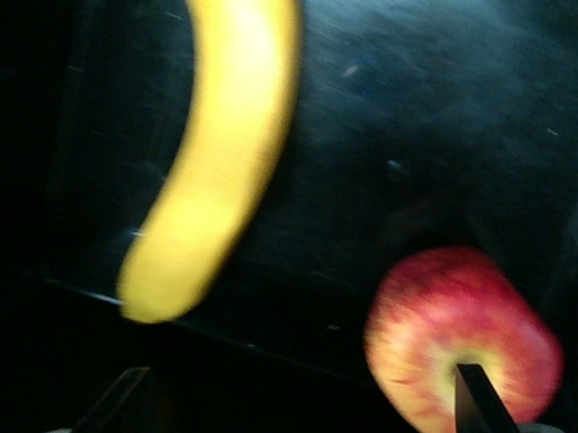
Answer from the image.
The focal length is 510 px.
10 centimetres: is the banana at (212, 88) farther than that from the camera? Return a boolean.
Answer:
True
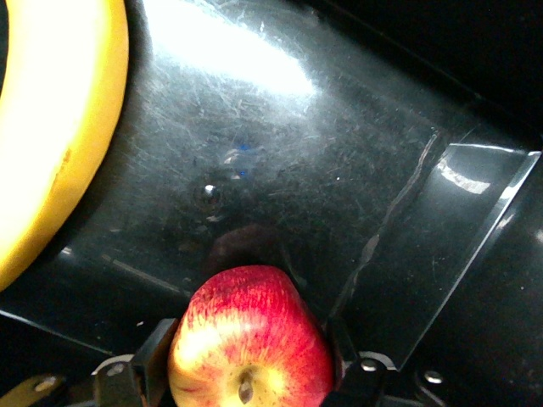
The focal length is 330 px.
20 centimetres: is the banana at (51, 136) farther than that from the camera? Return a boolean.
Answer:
False
